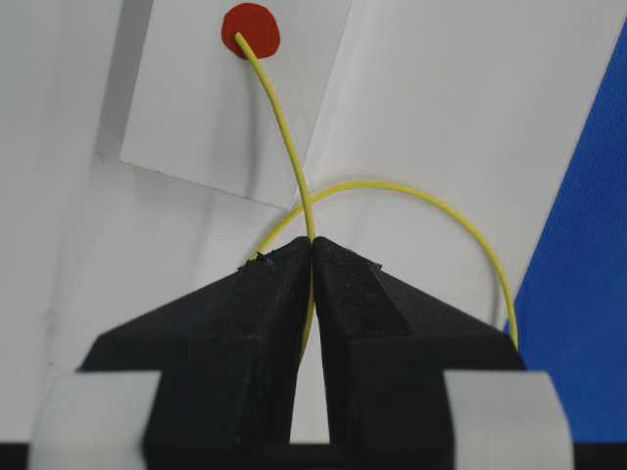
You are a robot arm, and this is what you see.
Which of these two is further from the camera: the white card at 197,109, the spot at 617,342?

the spot at 617,342

